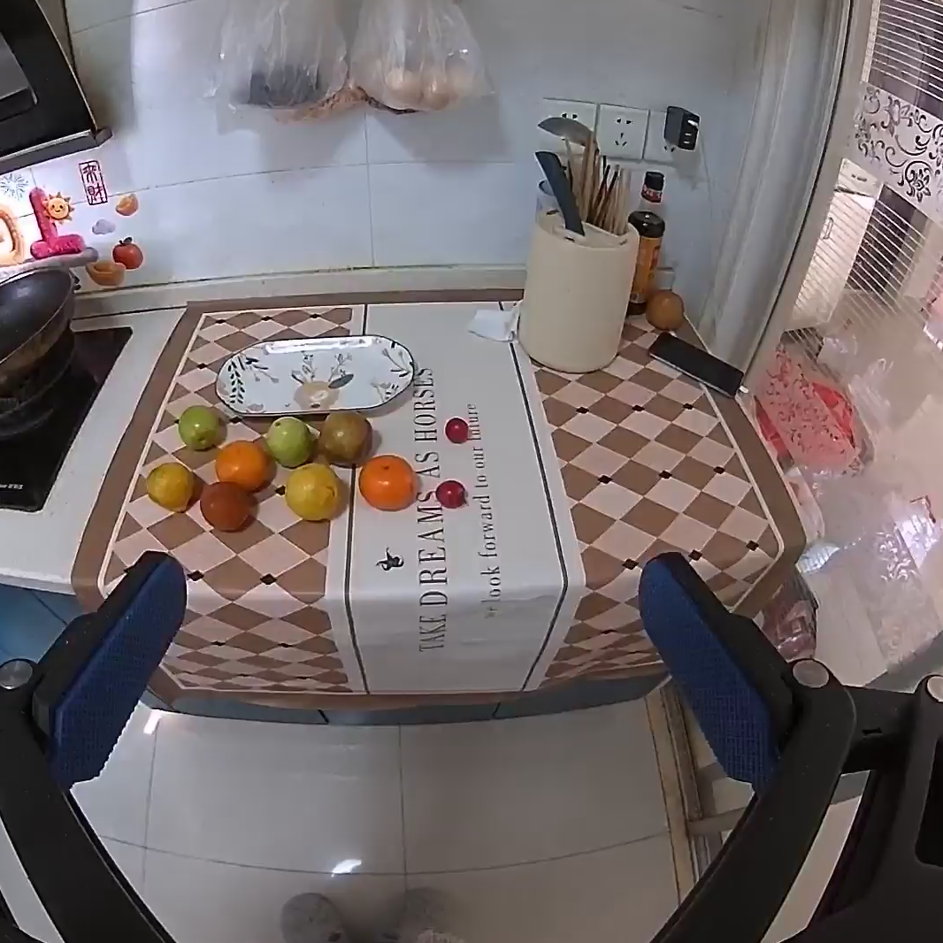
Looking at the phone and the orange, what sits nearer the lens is the orange.
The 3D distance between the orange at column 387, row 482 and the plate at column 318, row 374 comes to 24 cm.
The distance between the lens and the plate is 77 cm.
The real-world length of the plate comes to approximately 28 cm.
